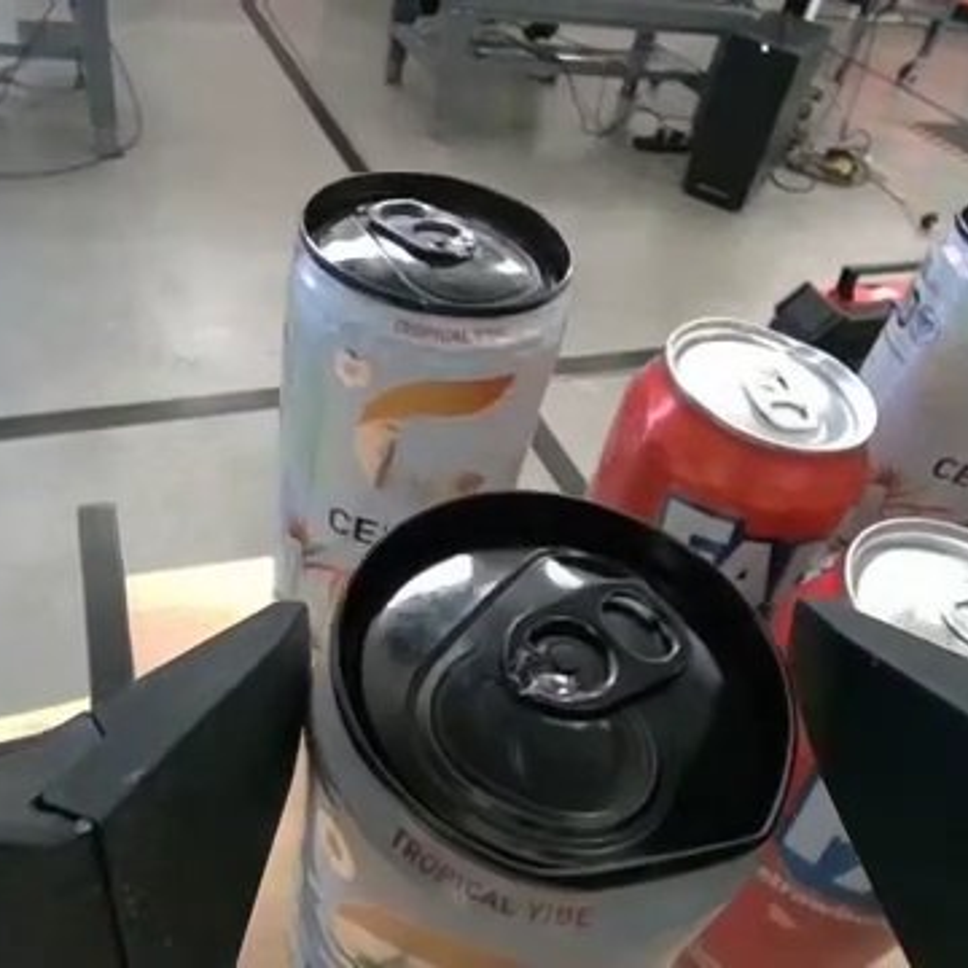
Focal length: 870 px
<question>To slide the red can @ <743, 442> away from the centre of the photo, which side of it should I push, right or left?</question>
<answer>left</answer>
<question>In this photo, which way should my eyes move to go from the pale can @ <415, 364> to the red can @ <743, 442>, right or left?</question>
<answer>right</answer>
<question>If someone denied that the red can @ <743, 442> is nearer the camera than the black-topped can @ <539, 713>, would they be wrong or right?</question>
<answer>right</answer>
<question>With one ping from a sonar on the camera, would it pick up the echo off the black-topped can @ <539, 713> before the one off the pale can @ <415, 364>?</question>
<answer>yes</answer>
